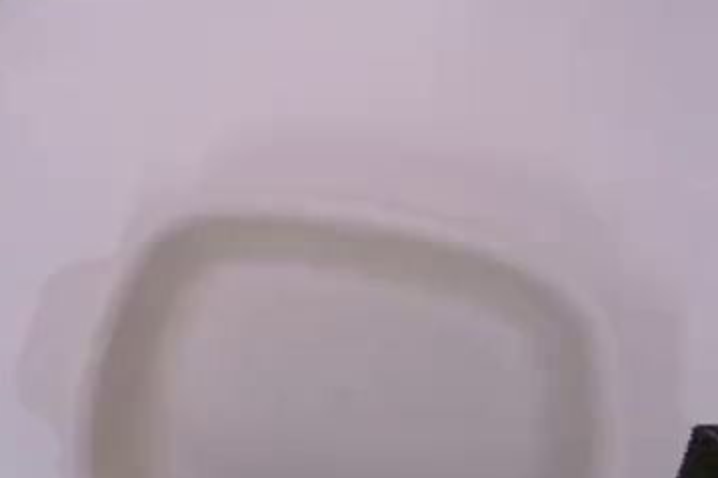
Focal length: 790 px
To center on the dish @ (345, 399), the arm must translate right.
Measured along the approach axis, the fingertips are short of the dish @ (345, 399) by 178mm.
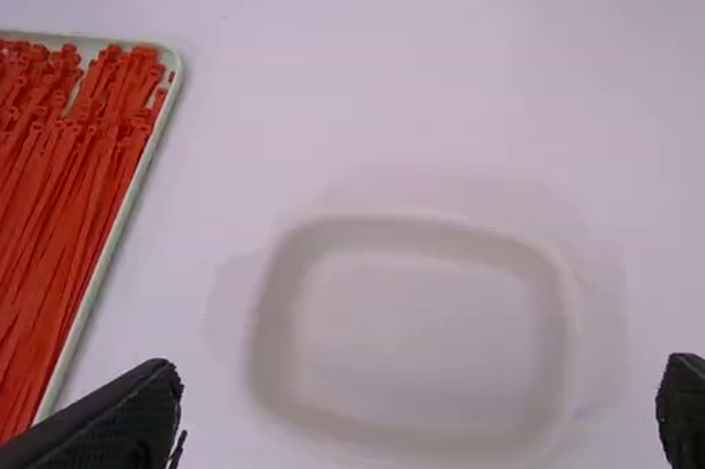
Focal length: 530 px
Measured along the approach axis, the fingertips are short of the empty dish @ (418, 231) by 229mm.
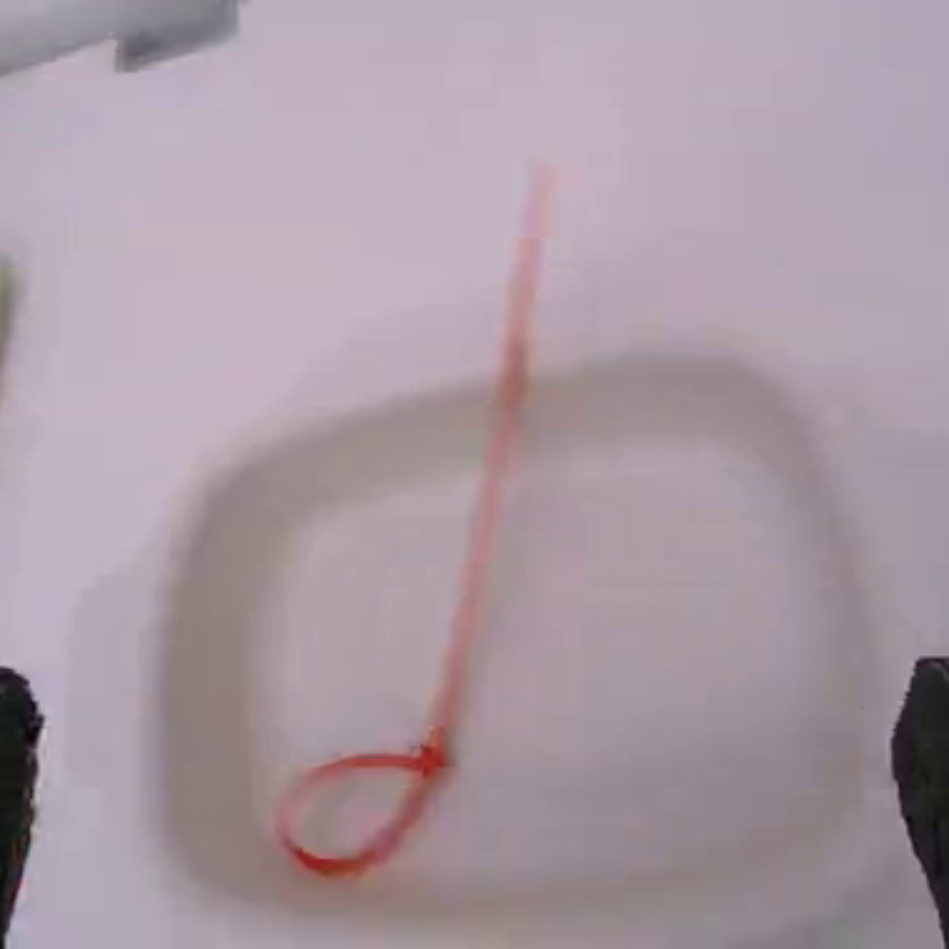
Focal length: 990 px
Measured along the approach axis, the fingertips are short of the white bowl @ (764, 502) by 147mm.
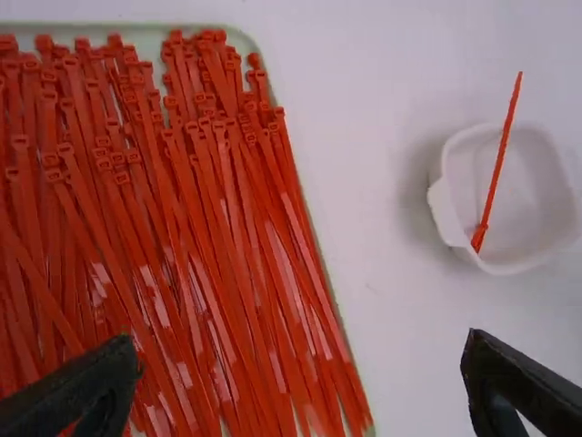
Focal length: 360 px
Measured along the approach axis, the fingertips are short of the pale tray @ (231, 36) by 269mm.
